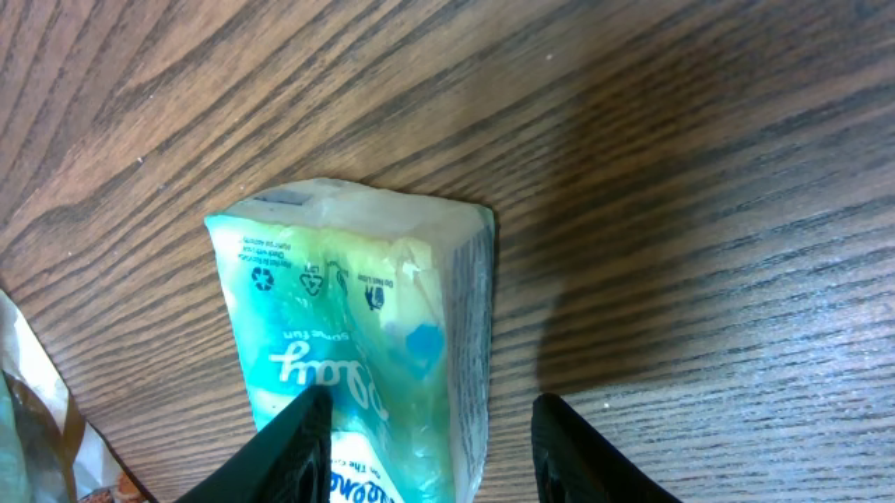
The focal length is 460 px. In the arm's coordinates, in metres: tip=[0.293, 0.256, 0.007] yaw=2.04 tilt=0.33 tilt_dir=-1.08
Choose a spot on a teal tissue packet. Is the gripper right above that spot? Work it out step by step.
Teal tissue packet: at (355, 336)
Where the gripper would land: (442, 416)
Offset right in the picture ≈ -0.015 m
Offset up in the picture ≈ 0.022 m
Picture right, in the arm's axes = (cos(yaw), sin(yaw)) = (cos(2.04), sin(2.04)) = (-0.452, 0.892)
Picture up, in the arm's axes = (-sin(yaw), cos(yaw)) = (-0.892, -0.452)
Move = offset right × picture right + offset up × picture up = -0.015 × (-0.452, 0.892) + 0.022 × (-0.892, -0.452) = (-0.013, -0.023) m
Goal = tip + move = (0.293, 0.256) + (-0.013, -0.023) = (0.280, 0.233) m
Distance to move = √((-0.013)² + (-0.023)²) = 0.026 m
Lined up (within 0.02 m)? 0.026 ≥ 0.02, so no
